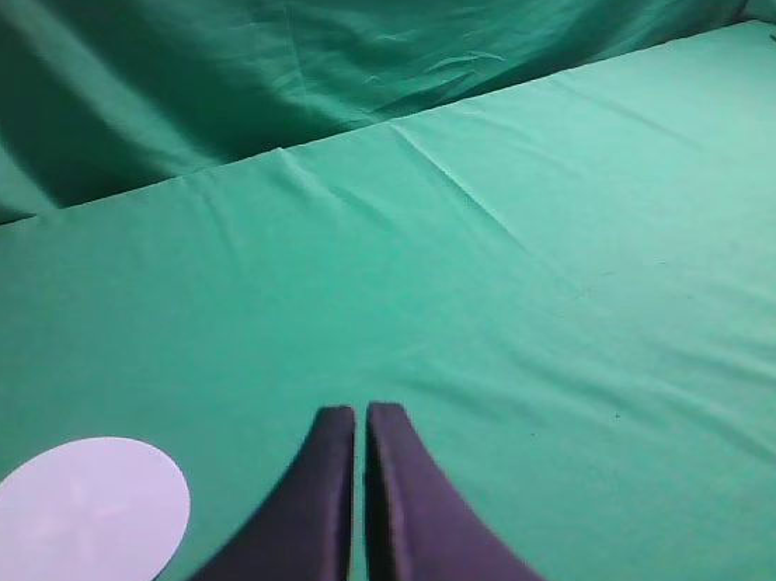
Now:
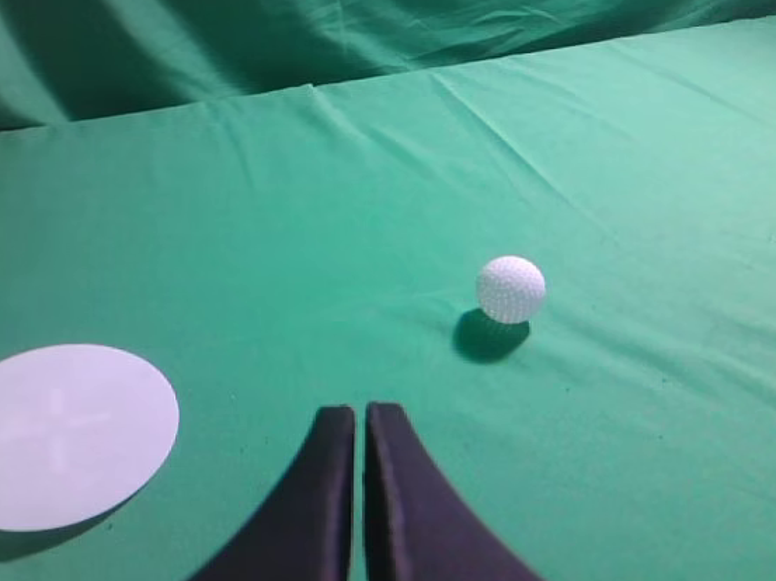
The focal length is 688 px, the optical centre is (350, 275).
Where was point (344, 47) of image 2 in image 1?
[308, 109]
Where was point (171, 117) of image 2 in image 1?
[153, 194]
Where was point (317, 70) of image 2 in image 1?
[285, 134]
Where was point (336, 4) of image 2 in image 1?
[296, 71]
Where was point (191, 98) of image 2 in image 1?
[170, 174]
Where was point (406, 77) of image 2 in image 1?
[369, 132]
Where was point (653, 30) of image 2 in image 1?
[595, 58]
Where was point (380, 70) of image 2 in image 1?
[345, 126]
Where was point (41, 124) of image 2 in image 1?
[31, 215]
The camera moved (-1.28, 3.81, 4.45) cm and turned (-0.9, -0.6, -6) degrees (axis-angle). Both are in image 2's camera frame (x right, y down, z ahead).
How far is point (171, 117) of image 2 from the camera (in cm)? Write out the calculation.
Match in image 1: (153, 194)
Lens distortion: small
Corrected for the turn = (153, 194) rotated by (0.9, 0.6, 6) degrees = (170, 164)
Shift in y = 164 - 117 = 47 px
Pixels from centre = 164 - 275 = -111 px
Depth = (focal length * move down - pixels from centre * move ahead) / shift = (688 * 3.81 - (-111) * 4.45) / 47 = (2621.28 - (-493.95)) / 47 = 3115.23 / 47 = 66.3 cm
